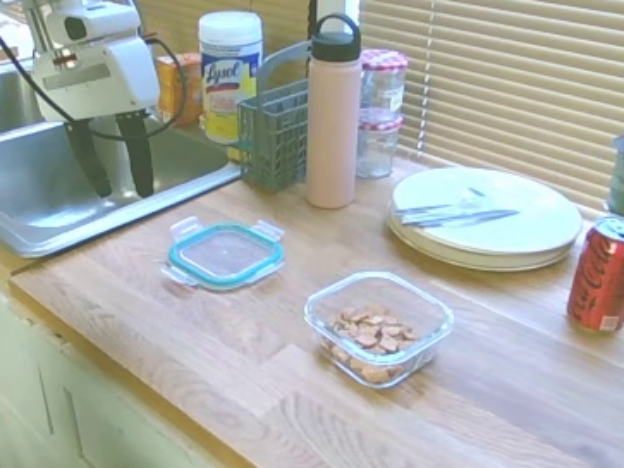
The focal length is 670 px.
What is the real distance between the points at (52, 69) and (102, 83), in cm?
9.9
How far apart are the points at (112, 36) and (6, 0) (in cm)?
10.4
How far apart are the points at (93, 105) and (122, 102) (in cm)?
5.9
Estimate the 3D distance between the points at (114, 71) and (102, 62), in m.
0.03
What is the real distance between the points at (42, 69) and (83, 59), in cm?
9.9
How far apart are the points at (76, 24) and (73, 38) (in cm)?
1.7
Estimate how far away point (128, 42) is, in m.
0.69
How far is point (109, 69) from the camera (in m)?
0.71
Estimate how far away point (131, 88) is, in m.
0.69
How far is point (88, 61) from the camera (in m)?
0.72
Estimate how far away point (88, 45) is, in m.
0.69
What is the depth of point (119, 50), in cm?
68.3
